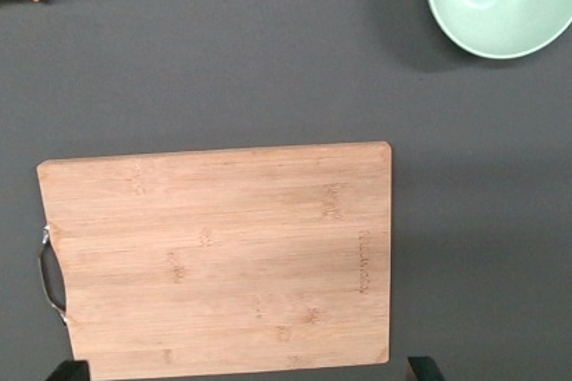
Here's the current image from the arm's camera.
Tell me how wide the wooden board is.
12.8 inches
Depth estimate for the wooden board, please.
20.9 inches
